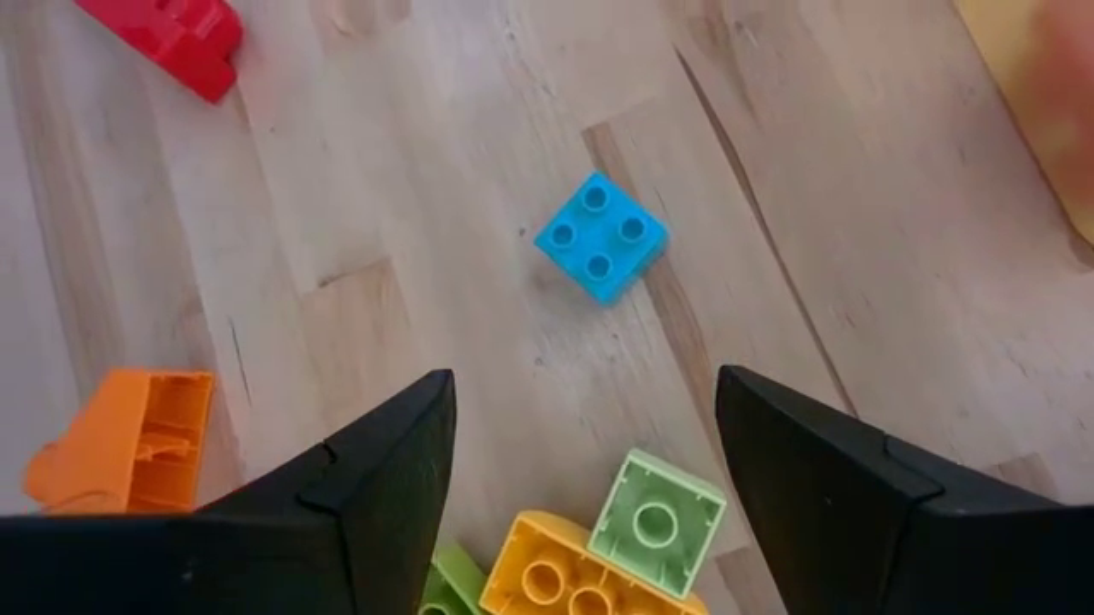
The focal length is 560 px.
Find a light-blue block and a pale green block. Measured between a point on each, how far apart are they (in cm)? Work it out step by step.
Light-blue block: pixel (600, 238), depth ≈ 18.3 cm
Pale green block: pixel (658, 511), depth ≈ 16.9 cm
Gap in the image plane ≈ 8.6 cm
Depth gap = 18.3 - 16.9 = 1.4 cm
Total distance = √(gap in the image plane² + depth gap²) = √(8.6² + 1.4²) = 8.7 cm
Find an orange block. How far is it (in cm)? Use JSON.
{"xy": [127, 446], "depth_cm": 20.4}
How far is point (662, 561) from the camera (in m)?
0.166
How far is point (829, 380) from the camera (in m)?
0.180
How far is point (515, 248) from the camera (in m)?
0.211
